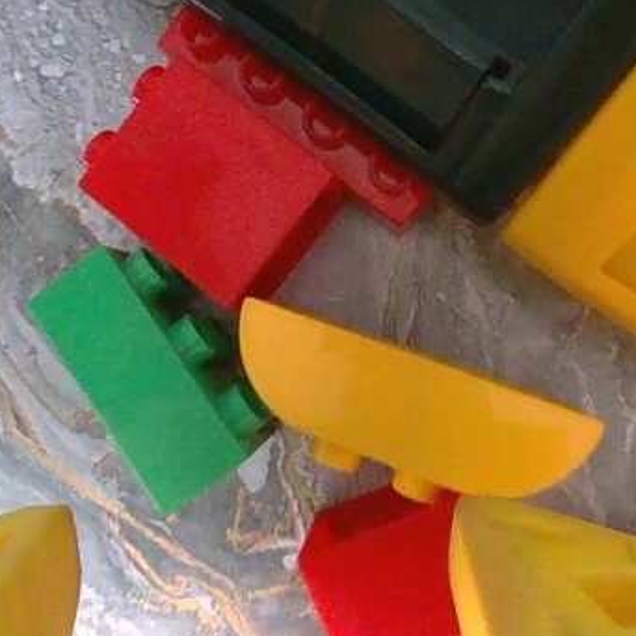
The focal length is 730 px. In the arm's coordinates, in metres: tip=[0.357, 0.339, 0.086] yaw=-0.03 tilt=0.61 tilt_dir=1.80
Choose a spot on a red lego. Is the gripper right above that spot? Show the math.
Red lego: at (352, 153)
Spot straight below the gripper: (317, 466)
Offset right in the picture ≈ 0.010 m
Offset up in the picture ≈ 0.062 m
Picture right, in the arm's axes = (cos(yaw), sin(yaw)) = (cos(-0.03), sin(-0.03)) = (1.000, -0.030)
Picture up, in the arm's axes = (-sin(yaw), cos(yaw)) = (0.030, 1.000)
Move = offset right × picture right + offset up × picture up = 0.010 × (1.000, -0.030) + 0.062 × (0.030, 1.000) = (0.012, 0.062) m
Target = tip + move = (0.357, 0.339) + (0.012, 0.062) = (0.369, 0.401) m
Distance to move = √(0.012² + 0.062²) = 0.063 m
Lined up (within 0.02 m)? 0.063 ≥ 0.02, so no
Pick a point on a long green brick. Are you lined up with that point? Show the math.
Long green brick: at (153, 367)
Spot straight below the gripper: (317, 466)
Offset right in the picture ≈ -0.027 m
Offset up in the picture ≈ 0.021 m
Picture right, in the arm's axes = (cos(yaw), sin(yaw)) = (cos(-0.03), sin(-0.03)) = (1.000, -0.030)
Picture up, in the arm's axes = (-sin(yaw), cos(yaw)) = (0.030, 1.000)
Move = offset right × picture right + offset up × picture up = -0.027 × (1.000, -0.030) + 0.021 × (0.030, 1.000) = (-0.026, 0.022) m
Target = tip + move = (0.357, 0.339) + (-0.026, 0.022) = (0.331, 0.361) m
Distance to move = √((-0.026)² + 0.022²) = 0.034 m
Lined up (within 0.02 m)? 0.034 ≥ 0.02, so no
